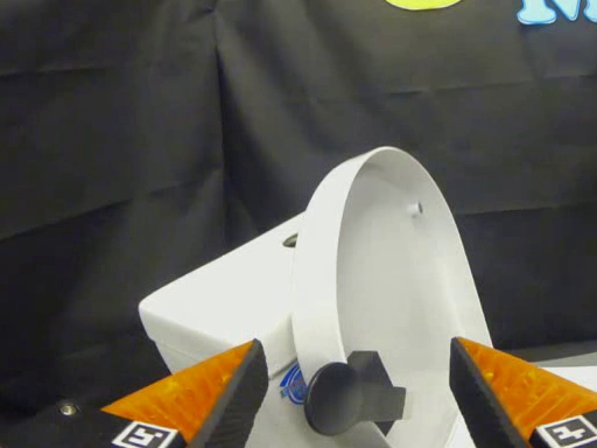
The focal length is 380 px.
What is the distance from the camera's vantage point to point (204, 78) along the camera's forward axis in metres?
1.032

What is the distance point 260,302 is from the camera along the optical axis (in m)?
0.274

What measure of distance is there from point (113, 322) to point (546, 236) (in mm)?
1177

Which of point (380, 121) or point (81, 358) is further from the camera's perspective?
point (380, 121)

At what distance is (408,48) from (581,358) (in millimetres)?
1219

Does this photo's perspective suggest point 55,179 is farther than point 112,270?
No

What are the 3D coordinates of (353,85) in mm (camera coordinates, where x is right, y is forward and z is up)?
(152, 1034, 459)

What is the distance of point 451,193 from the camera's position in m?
1.011

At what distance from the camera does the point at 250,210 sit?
3.812 ft

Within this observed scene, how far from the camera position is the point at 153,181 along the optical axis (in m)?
0.918

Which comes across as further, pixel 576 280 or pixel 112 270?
pixel 576 280

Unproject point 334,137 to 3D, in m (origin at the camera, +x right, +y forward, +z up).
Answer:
(0.099, 1.077, 0.288)

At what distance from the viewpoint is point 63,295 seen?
705 millimetres

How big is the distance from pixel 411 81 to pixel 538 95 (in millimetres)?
379

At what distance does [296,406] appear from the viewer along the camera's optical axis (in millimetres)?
251

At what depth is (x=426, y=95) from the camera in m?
0.977

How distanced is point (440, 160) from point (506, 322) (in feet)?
2.049
